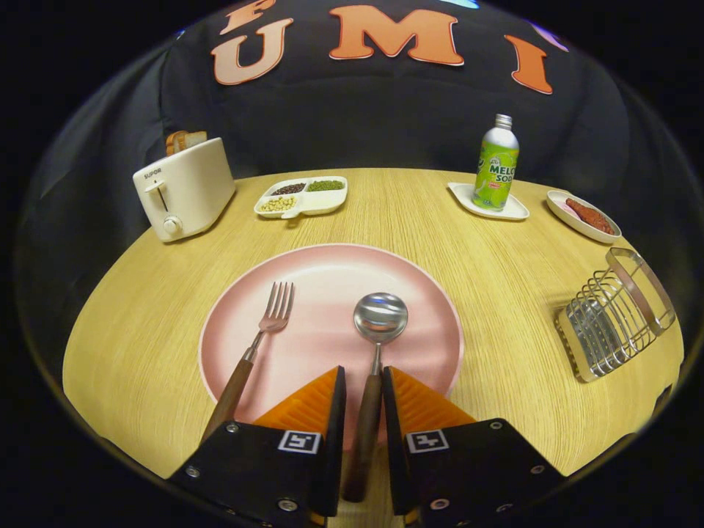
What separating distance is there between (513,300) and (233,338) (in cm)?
26.4

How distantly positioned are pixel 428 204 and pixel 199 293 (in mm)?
368

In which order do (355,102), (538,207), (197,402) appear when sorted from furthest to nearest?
(355,102) → (538,207) → (197,402)

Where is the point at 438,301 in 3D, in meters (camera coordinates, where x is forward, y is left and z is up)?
(0.183, -0.070, -0.035)

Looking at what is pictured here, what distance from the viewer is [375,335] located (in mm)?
170

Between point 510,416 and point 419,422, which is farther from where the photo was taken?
point 510,416

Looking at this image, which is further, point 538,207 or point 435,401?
point 538,207

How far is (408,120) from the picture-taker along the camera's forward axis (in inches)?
20.00

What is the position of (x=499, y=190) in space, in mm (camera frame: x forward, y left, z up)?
(311, -229, 137)

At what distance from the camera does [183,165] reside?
25.6cm

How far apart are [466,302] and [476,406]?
0.365 feet

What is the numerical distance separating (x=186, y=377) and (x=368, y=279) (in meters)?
0.20

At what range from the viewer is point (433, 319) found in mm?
180

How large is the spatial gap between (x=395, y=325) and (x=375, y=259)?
8.4cm

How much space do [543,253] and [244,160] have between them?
0.82 m

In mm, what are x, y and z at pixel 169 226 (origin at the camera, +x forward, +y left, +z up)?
(293, 286, 71)

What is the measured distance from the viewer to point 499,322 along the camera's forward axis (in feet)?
0.59

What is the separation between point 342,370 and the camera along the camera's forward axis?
0.451ft

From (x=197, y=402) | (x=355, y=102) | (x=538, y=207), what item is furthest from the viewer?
(x=355, y=102)

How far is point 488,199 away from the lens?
331mm

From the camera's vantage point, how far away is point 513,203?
364 millimetres

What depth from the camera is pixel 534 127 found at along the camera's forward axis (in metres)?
0.42
